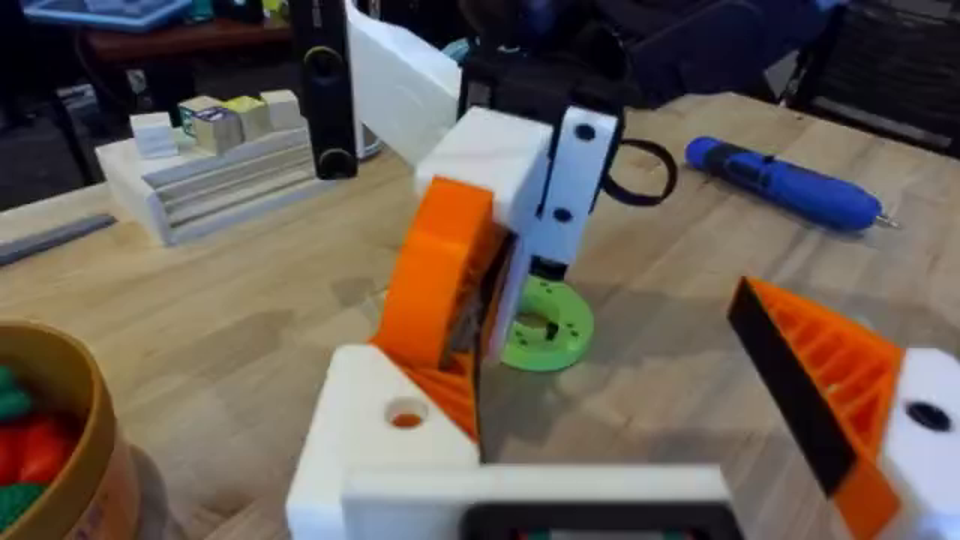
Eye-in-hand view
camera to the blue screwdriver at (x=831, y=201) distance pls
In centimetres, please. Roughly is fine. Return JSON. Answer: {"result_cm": 55}
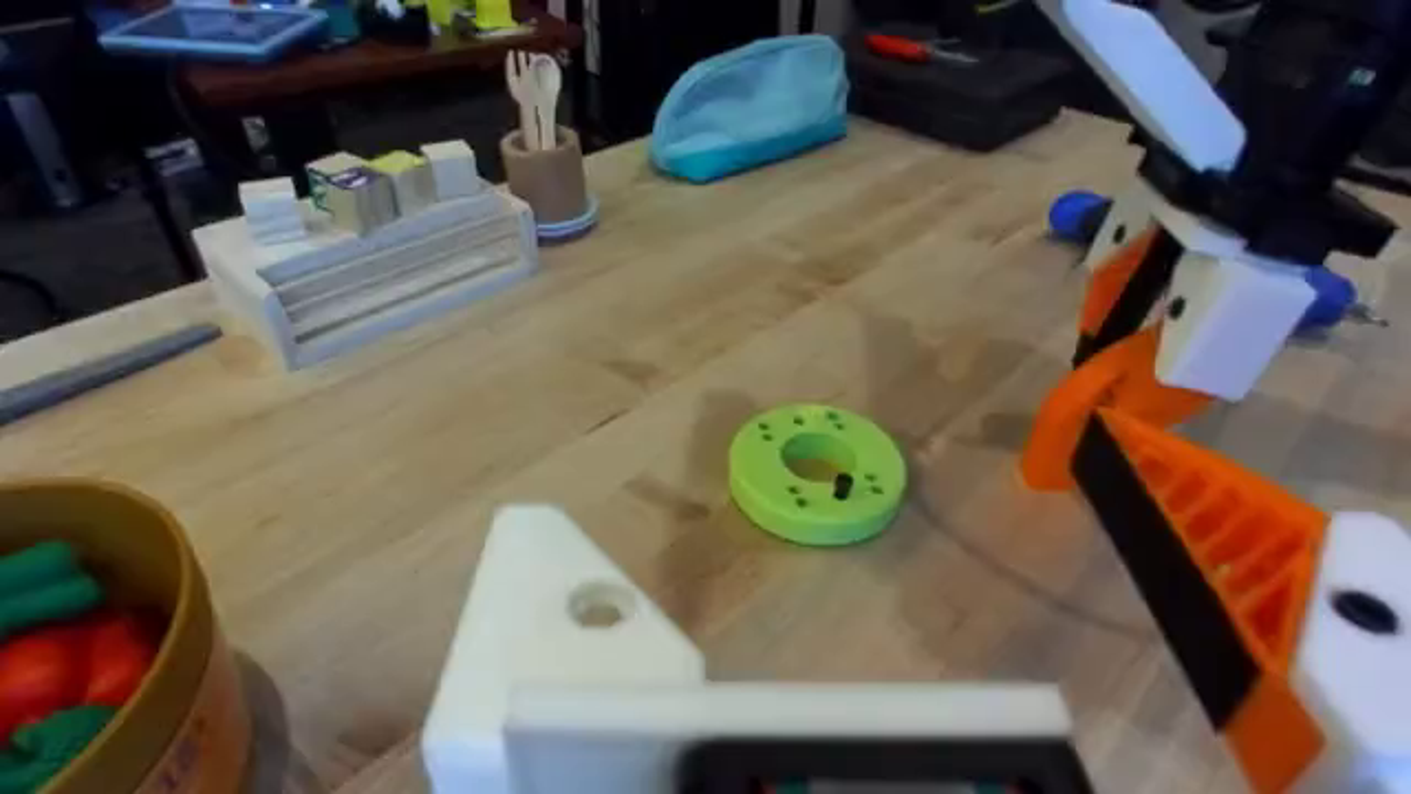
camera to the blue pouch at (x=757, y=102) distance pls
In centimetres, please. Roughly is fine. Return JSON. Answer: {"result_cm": 72}
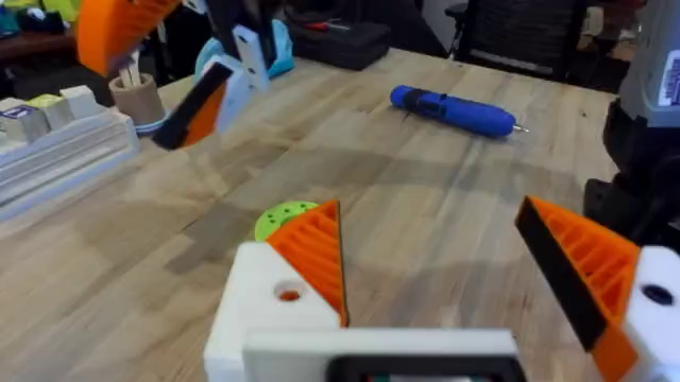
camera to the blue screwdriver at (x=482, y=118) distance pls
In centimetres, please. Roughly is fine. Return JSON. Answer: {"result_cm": 59}
